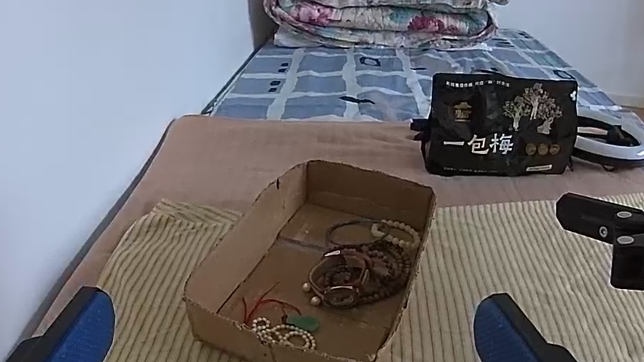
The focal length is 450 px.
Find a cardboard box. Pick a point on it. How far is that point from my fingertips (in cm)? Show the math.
Where the fingertips would meet: at (288, 284), depth ≈ 13.1 cm
Cardboard box: at (273, 246), depth ≈ 49.9 cm
Ahead = object depth - fingertip depth = 49.9 - 13.1 = 36.8 cm
Right of the fingertips ≈ -1.7 cm
Down from the fingertips ≈ 5.3 cm
Straight-line distance = √(ahead² + right² + down²) = √(36.8² + (-1.7)² + 5.3²) = 37.2 cm
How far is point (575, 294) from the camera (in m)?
0.398
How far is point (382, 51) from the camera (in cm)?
130.0
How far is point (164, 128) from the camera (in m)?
0.763
